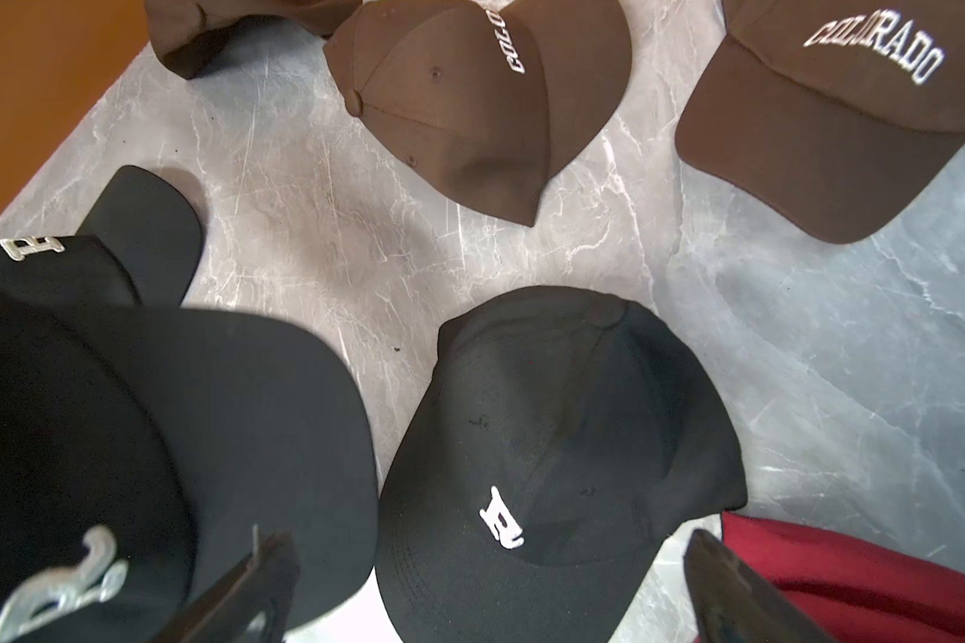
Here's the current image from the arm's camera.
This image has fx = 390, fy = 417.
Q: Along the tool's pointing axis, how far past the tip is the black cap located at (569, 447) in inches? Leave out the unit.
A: 2.9
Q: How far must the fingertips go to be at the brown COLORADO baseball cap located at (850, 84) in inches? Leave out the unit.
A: 13.0
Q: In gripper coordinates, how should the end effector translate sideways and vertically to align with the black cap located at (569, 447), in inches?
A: 1.4 right, 1.4 down
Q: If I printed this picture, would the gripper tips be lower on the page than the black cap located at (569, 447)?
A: yes
